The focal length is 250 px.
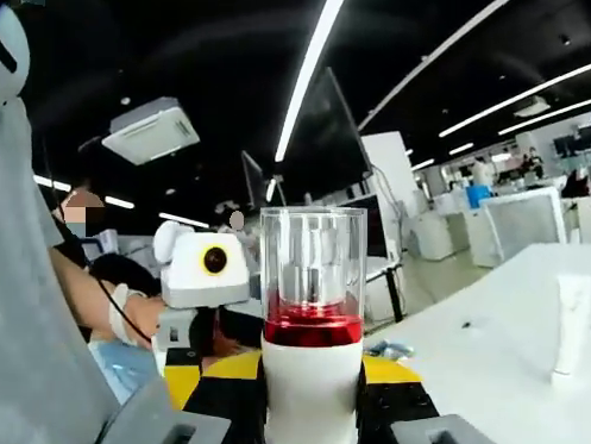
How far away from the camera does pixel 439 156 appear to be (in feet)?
17.511

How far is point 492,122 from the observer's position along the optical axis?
4.191m

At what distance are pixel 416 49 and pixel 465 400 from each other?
3279mm

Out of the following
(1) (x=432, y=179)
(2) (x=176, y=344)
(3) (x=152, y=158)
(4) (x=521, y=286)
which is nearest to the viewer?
(2) (x=176, y=344)

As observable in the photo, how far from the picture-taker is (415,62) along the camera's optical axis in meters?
2.504

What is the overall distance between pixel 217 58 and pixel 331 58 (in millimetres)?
1262

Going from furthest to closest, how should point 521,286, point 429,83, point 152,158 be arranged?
point 429,83, point 152,158, point 521,286

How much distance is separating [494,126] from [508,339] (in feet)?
21.077

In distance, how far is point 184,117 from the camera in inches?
87.46

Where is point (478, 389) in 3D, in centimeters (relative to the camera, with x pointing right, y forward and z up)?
(29.6, 25.7, -26.8)

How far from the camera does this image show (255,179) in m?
1.613

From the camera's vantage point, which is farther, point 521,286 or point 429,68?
point 429,68

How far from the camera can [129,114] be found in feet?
6.588

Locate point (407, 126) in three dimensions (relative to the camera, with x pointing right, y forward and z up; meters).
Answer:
(2.330, 4.708, 2.067)

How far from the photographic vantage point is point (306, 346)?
8.0 cm

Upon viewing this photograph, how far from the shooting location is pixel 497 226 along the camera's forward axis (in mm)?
964

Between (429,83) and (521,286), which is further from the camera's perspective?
(429,83)

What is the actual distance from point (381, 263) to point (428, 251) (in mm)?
3262

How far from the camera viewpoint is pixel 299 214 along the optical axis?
8.6 cm

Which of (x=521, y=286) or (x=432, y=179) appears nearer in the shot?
(x=521, y=286)

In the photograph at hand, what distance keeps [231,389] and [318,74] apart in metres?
3.221

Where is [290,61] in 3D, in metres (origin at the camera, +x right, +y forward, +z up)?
(-0.073, 2.273, 1.704)

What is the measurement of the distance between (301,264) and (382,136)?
530.3 cm
